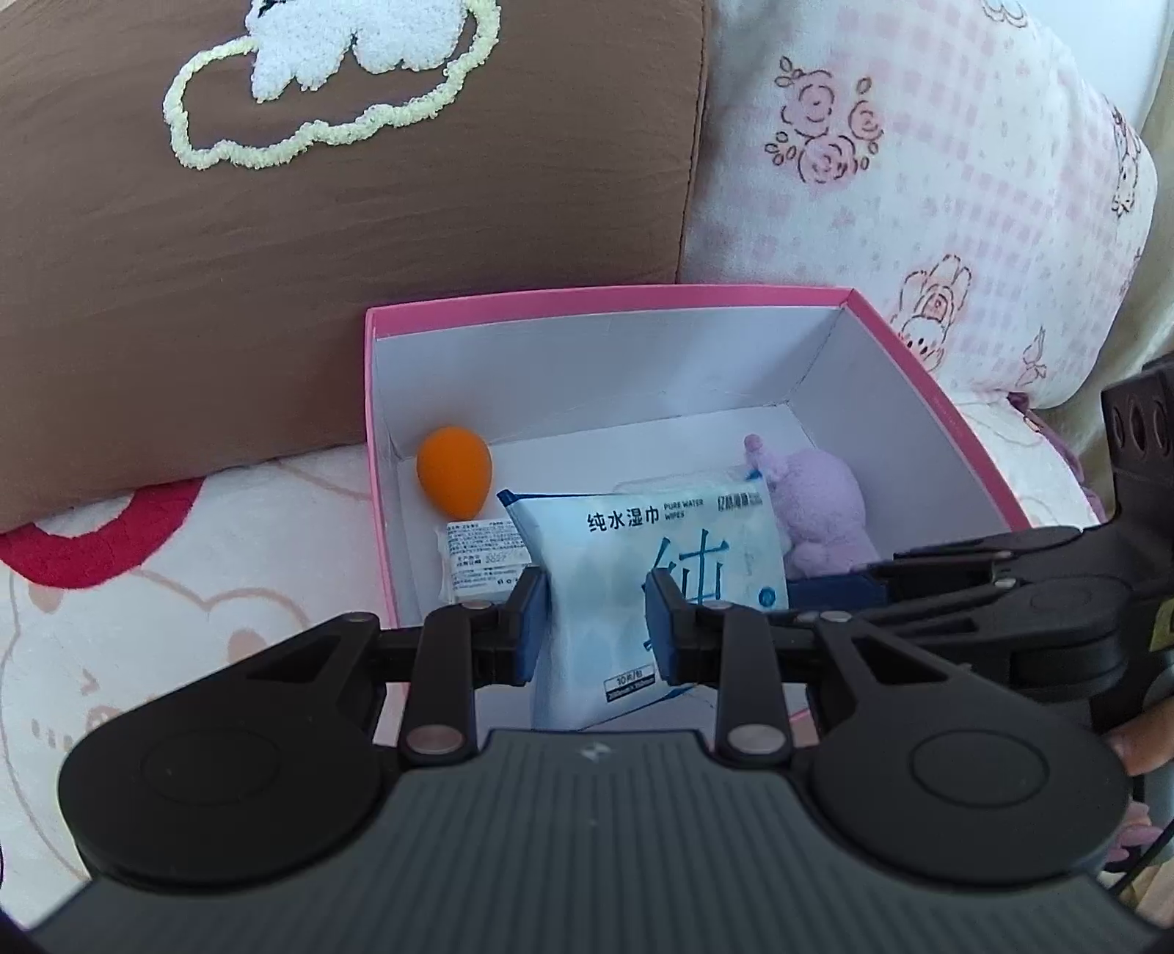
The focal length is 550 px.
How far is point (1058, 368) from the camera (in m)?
0.448
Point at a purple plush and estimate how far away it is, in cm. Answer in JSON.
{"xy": [817, 498], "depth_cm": 28.2}
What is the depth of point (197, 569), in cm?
23.2
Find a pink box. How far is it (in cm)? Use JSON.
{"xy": [588, 389], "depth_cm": 30.9}
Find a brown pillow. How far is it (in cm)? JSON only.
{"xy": [181, 316], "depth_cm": 19.5}
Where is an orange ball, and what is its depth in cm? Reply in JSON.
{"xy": [454, 465], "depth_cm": 27.0}
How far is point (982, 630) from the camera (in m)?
0.098
